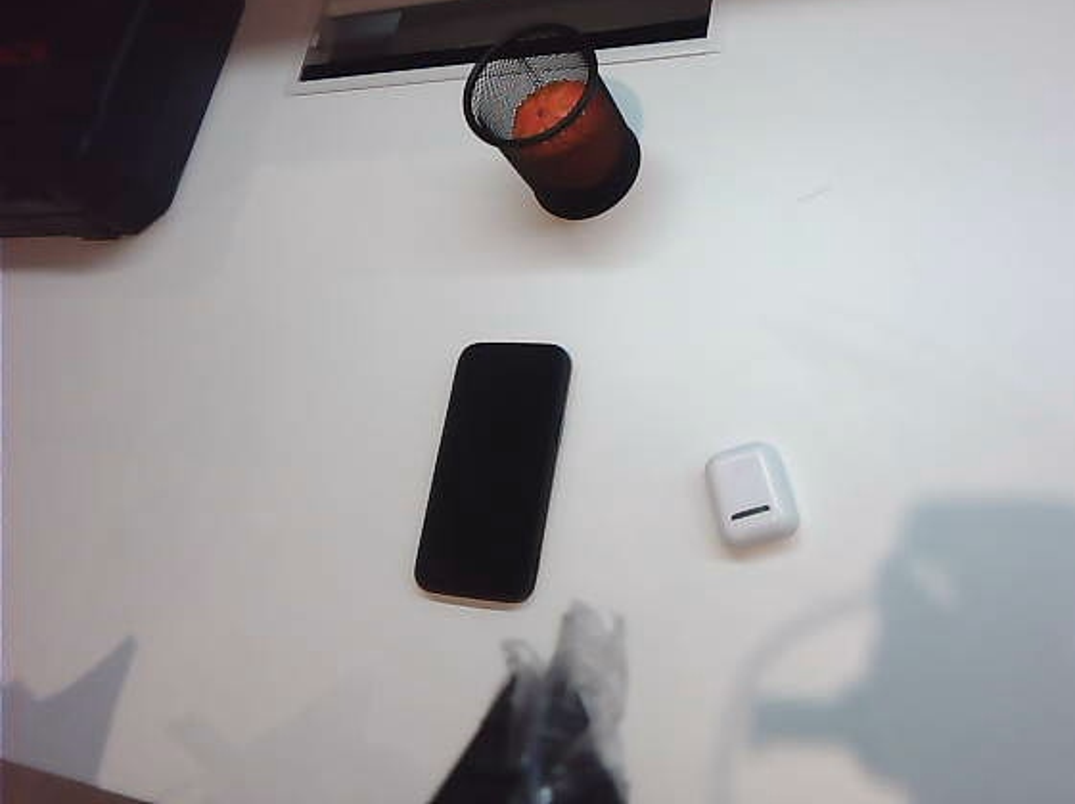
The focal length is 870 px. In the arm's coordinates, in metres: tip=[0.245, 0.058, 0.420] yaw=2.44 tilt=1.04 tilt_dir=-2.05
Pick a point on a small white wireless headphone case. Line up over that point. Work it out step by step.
Small white wireless headphone case: at (752, 491)
Going straight down, the gripper lands at: (893, 748)
Offset right in the image ≈ -0.058 m
Offset up in the image ≈ 0.126 m
Image right, in the arm's axes = (cos(yaw), sin(yaw)) = (cos(2.44), sin(2.44)) = (-0.764, 0.645)
Image up, in the arm's axes = (-sin(yaw), cos(yaw)) = (-0.645, -0.764)
Move = offset right × image right + offset up × image up = -0.058 × (-0.764, 0.645) + 0.126 × (-0.645, -0.764) = (-0.037, -0.134) m
New position = tip + move = (0.245, 0.058) + (-0.037, -0.134) = (0.208, -0.076) m
Distance to move = √((-0.037)² + (-0.134)²) = 0.139 m
Lined up already (within 0.02 m)? 0.139 ≥ 0.02, so no
